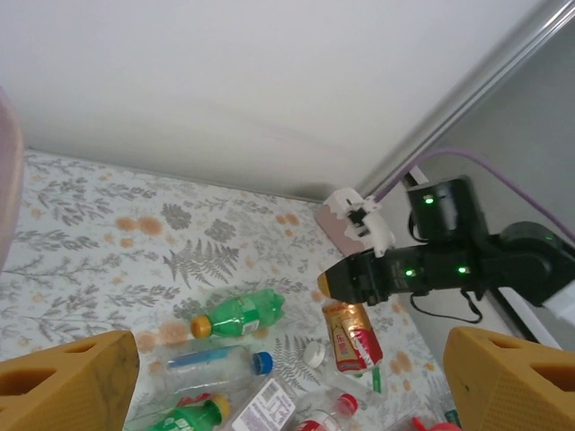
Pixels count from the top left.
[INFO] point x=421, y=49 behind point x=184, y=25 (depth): 21.5 cm.
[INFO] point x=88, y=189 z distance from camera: 57.7 cm.
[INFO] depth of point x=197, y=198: 71.1 cm.
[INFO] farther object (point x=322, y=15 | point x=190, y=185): Point x=190, y=185.
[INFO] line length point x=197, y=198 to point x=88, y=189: 19.9 cm.
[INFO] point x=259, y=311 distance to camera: 54.0 cm.
